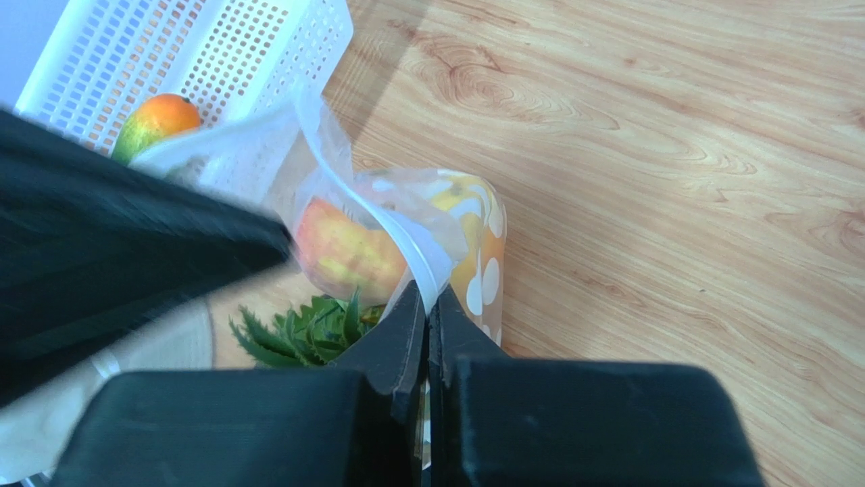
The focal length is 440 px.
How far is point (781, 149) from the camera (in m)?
0.29
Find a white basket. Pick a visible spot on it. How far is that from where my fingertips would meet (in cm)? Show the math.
Where the fingertips would meet: at (425, 292), depth ≈ 14.9 cm
White basket: at (217, 51), depth ≈ 47.9 cm
Ahead = object depth - fingertip depth = 47.9 - 14.9 = 33.0 cm
Right of the fingertips ≈ -23.1 cm
Down from the fingertips ≈ -22.8 cm
Total distance = sqrt(ahead^2 + right^2 + down^2) = sqrt(33.0^2 + (-23.1)^2 + (-22.8)^2) = 46.3 cm
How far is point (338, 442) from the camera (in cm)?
3.4
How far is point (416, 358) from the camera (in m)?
0.09
